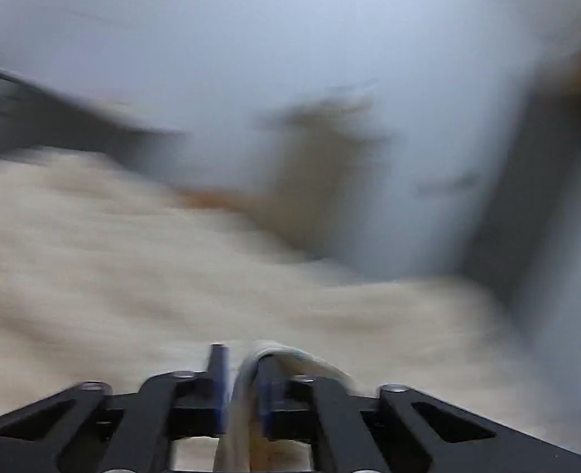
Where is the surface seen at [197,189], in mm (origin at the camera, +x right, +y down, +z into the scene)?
(-469, -239, 2102)

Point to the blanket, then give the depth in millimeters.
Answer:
[6,282], 402 millimeters

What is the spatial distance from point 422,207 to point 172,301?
6.294ft

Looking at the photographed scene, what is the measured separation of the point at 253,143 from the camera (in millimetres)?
2095

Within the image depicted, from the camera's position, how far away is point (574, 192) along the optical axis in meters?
2.350

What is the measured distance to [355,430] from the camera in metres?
0.078

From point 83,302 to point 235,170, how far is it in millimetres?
1713

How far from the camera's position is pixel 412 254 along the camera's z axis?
230.1cm

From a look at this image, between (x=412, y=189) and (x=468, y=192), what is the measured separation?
1.191 feet

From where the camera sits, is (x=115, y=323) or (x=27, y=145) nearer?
(x=115, y=323)

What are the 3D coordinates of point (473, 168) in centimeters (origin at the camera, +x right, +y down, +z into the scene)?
(105.0, -39.7, 224.1)

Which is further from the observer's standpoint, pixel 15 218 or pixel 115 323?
pixel 15 218

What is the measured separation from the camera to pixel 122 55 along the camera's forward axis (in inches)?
75.97

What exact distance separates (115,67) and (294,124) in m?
1.031

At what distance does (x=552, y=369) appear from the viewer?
6.761 ft

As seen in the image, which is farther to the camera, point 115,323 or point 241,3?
point 241,3

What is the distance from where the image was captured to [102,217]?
776mm

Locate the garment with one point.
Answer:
[302, 362]

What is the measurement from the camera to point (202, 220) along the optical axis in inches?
43.08
